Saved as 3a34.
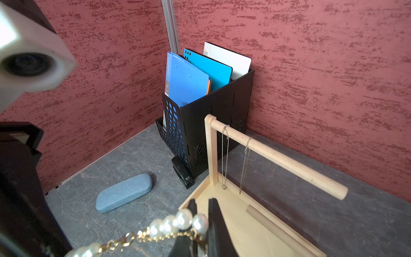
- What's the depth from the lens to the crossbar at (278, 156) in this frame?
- 230 millimetres
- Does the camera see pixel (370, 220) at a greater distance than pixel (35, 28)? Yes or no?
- yes
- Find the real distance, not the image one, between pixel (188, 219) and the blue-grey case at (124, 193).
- 440 millimetres
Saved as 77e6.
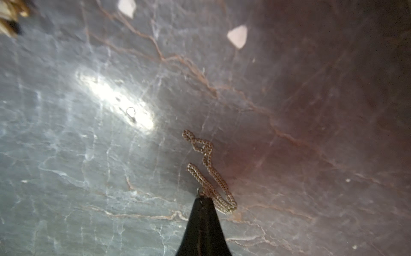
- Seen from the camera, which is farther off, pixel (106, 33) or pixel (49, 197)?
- pixel (49, 197)
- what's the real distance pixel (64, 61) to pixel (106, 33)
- 24 millimetres
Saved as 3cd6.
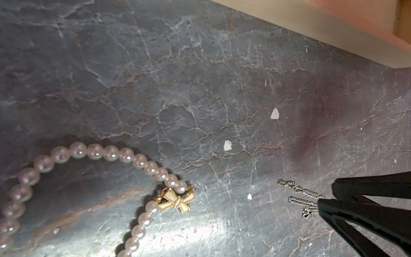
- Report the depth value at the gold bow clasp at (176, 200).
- 148 millimetres
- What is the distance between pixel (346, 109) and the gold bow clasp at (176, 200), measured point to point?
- 188 millimetres
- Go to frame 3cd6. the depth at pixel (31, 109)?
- 120 millimetres
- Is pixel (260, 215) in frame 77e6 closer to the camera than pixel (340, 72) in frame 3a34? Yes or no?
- yes
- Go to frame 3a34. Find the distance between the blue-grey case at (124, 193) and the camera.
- 425 millimetres
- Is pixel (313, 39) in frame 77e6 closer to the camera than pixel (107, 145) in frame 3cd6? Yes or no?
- yes
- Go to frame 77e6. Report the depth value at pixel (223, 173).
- 96 millimetres
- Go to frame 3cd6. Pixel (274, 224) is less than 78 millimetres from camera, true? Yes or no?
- no
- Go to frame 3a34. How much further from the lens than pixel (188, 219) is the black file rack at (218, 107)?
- 302 millimetres
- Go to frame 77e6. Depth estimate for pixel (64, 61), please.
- 65 millimetres
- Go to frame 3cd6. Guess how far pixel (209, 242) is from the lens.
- 168 millimetres
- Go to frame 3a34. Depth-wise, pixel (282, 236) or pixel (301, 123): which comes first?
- pixel (282, 236)
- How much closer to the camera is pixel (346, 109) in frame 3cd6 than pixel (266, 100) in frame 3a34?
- 294 millimetres
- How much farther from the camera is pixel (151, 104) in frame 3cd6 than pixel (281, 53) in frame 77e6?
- 75 millimetres
